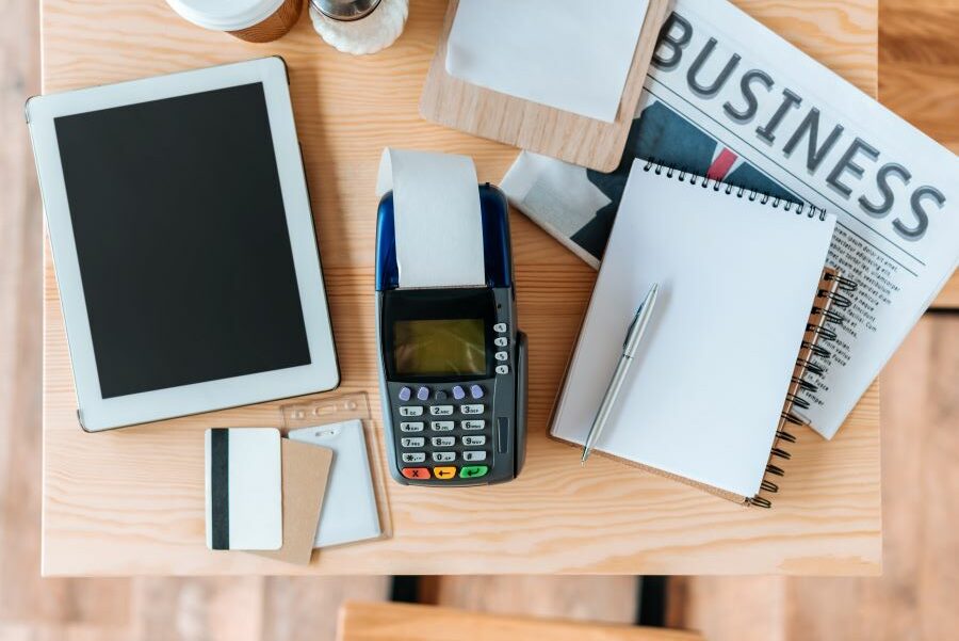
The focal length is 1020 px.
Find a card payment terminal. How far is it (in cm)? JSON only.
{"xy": [453, 365], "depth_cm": 68.8}
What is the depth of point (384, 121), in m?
0.743
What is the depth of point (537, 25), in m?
0.724
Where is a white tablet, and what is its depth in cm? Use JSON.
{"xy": [183, 243], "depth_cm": 71.7}
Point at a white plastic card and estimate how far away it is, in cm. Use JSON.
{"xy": [344, 484], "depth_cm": 74.2}
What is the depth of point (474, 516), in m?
0.744
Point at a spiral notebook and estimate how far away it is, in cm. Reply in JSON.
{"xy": [704, 333], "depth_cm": 72.7}
